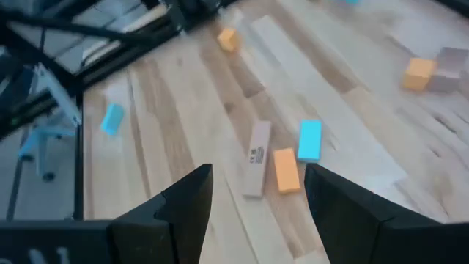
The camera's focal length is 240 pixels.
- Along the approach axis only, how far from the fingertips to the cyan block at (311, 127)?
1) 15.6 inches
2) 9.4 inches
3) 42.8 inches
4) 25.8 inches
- 2
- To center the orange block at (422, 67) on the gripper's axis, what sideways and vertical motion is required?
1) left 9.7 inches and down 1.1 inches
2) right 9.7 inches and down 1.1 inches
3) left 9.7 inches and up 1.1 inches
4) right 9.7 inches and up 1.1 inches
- 4
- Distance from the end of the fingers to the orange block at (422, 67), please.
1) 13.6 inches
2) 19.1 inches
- 1
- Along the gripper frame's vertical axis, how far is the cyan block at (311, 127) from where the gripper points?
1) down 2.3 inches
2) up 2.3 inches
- 1
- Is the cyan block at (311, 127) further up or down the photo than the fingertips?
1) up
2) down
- 1
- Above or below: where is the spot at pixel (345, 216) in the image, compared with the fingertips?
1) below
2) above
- 1
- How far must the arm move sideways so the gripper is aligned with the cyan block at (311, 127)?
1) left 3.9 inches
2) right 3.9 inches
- 2
